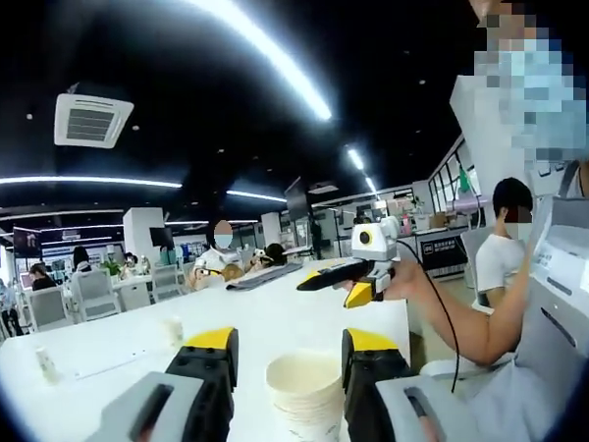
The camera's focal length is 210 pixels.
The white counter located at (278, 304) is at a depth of 0.73m.
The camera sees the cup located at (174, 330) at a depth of 0.40m.
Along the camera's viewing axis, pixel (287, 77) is 1.84m out.
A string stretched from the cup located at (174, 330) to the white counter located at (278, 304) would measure 0.41m.
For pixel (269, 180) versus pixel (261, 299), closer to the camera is pixel (261, 299).
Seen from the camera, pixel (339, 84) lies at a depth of 2.28m.
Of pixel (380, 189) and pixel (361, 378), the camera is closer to pixel (361, 378).
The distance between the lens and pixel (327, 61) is 1.84m.
